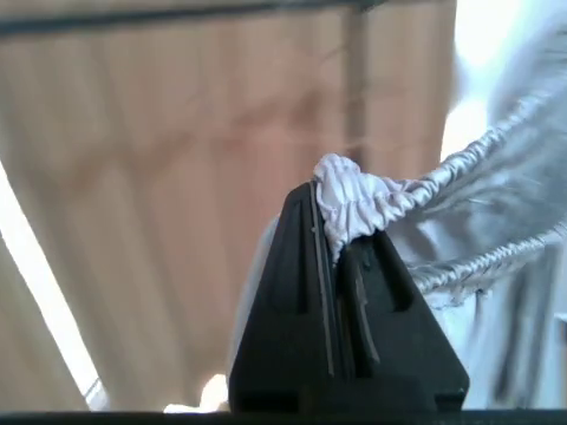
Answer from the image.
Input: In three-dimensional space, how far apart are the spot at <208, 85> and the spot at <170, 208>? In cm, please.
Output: Straight line: 30.4 cm.
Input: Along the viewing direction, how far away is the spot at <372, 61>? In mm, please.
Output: It's 1096 mm away.
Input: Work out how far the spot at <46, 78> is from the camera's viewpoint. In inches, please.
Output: Close to 27.7 in.
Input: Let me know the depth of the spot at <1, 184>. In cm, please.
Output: Roughly 72.8 cm from the viewpoint.
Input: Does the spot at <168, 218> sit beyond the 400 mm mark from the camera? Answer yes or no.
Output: yes
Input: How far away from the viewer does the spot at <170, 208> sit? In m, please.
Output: Approximately 0.934 m.
